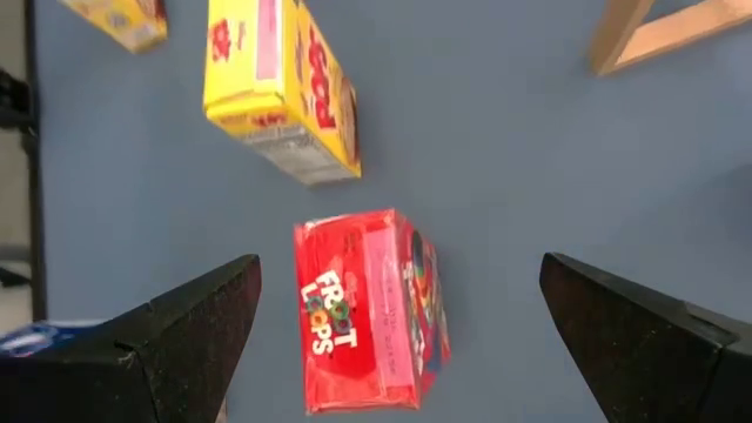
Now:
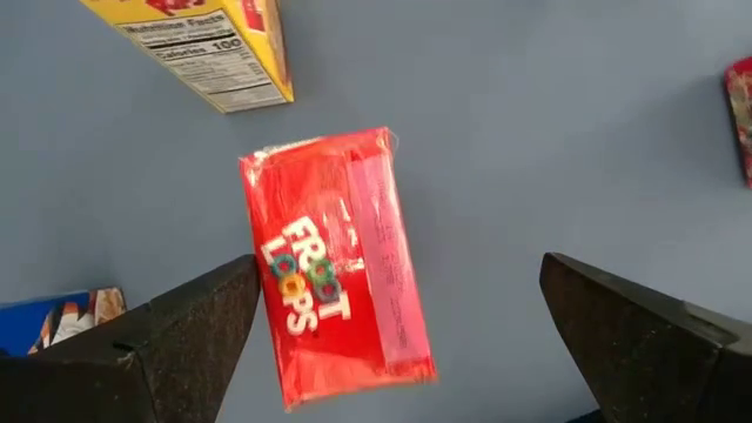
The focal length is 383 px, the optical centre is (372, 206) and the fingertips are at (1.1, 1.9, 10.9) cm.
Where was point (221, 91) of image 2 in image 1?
[304, 170]
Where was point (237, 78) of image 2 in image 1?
[315, 162]
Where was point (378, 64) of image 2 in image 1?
[436, 144]
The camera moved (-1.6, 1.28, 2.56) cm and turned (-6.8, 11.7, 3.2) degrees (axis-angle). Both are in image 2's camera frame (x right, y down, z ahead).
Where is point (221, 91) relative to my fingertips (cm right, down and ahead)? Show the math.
In image 1: (304, 170)
Lens distortion: small
Corrected for the turn = (304, 170) rotated by (6.8, -11.7, -3.2) degrees = (213, 126)
Parallax in y = 126 − 91 = 35 px
Pixels from centre = 126 − 206 = -80 px
Depth = (focal length × move down − pixels from centre × move ahead) / parallax = (383 × 1.28 − (-80) × 2.56) / 35 = (490.24 − (-204.8)) / 35 = 695.04 / 35 = 19.9 cm
Right of the camera = (x − centre x) × depth / focal length = (221 − 372) × 19.9 / 383 = -7.8 cm
Down from the camera = (y − centre y) × depth / focal length = (91 − 206) × 19.9 / 383 = -6.0 cm
Offset = (right, down, depth) − fingertips = (-7.8, -6.0, 19.9) − (1.1, 1.9, 10.9) = (-8.9, -7.9, 9.0) cm
Would closing now pinch that exact spot? no
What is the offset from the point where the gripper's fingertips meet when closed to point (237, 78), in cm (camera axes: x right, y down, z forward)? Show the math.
In image 1: (315, 162)
Lens distortion: small
Corrected for the turn = (315, 162) rotated by (6.8, -11.7, -3.2) degrees = (225, 117)
Parallax in y = 117 − 78 = 39 px
Pixels from centre = 117 − 206 = -89 px
Depth = (focal length × move down − pixels from centre × move ahead) / parallax = (383 × 1.28 − (-89) × 2.56) / 39 = (490.24 − (-227.84)) / 39 = 718.08 / 39 = 18.4 cm
Right of the camera = (x − centre x) × depth / focal length = (237 − 372) × 18.4 / 383 = -6.5 cm
Down from the camera = (y − centre y) × depth / focal length = (78 − 206) × 18.4 / 383 = -6.1 cm
Offset = (right, down, depth) − fingertips = (-6.5, -6.1, 18.4) − (1.1, 1.9, 10.9) = (-7.6, -8.0, 7.5) cm
Would closing now pinch that exact spot? no
